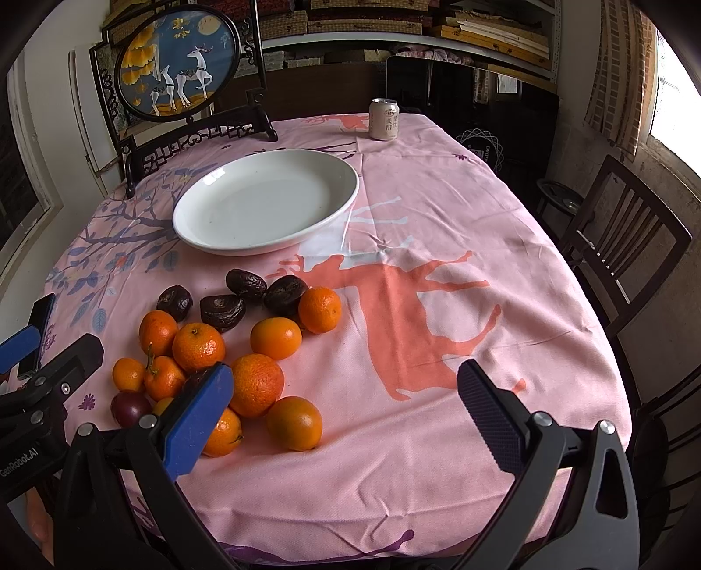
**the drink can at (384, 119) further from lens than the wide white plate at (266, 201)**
Yes.

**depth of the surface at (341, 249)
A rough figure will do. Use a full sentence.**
The camera is separated from the surface at (341, 249) by 291 mm.

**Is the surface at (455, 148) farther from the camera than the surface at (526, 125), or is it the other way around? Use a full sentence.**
Between the surface at (455, 148) and the surface at (526, 125), the greater distance from the camera belongs to the surface at (526, 125).

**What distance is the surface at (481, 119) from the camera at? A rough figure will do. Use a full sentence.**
In this image, the depth of the surface at (481, 119) is roughly 1901 mm.

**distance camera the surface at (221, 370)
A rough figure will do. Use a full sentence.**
In this image, the depth of the surface at (221, 370) is roughly 99 mm.

